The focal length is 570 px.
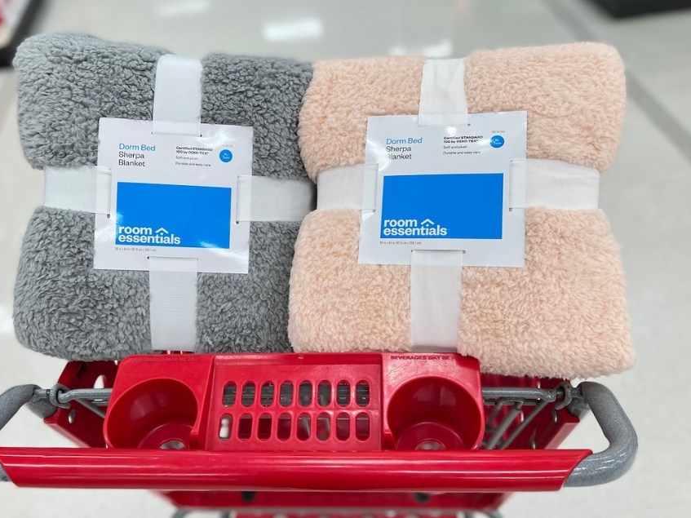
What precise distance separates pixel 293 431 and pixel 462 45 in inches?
55.0

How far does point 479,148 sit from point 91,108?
0.34 metres

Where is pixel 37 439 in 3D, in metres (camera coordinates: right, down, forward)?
(-0.50, 0.29, 0.92)

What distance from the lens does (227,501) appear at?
22.3 inches

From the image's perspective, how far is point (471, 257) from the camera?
1.56 feet

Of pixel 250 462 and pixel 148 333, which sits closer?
pixel 250 462

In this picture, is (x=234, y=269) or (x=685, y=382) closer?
(x=234, y=269)

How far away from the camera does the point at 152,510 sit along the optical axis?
86 cm

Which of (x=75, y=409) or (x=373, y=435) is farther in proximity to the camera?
(x=75, y=409)

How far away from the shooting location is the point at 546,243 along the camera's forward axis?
463mm

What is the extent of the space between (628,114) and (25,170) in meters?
1.39

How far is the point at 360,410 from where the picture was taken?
1.42ft

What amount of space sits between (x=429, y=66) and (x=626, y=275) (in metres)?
0.74

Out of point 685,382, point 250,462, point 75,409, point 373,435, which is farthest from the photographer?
point 685,382

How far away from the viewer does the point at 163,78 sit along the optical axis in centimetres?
50

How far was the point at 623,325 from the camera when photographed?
1.47 ft

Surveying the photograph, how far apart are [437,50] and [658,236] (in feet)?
2.54

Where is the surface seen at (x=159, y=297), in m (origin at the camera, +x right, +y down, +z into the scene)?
(-0.17, 0.03, 0.51)

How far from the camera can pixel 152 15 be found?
1.78 m

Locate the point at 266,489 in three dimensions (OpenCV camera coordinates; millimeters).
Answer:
(-52, 151, 374)

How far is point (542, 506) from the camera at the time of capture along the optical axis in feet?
2.79

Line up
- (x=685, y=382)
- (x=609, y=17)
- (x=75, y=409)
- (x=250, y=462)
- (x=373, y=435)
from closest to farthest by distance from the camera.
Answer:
(x=250, y=462), (x=373, y=435), (x=75, y=409), (x=685, y=382), (x=609, y=17)

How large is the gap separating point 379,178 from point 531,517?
2.02 ft
